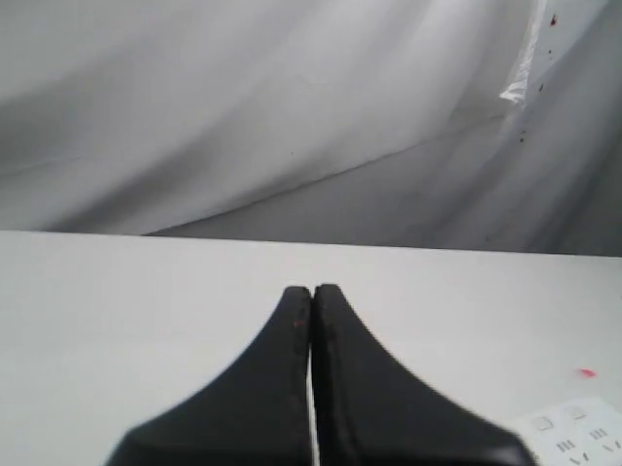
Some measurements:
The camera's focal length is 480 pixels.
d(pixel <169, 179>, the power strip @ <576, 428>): 69 cm
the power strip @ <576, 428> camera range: 41 cm
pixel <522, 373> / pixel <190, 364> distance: 34 cm
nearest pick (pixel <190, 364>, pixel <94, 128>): pixel <190, 364>
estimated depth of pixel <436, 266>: 70 cm
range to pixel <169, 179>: 85 cm
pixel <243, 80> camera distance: 79 cm
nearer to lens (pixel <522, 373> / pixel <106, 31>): pixel <522, 373>
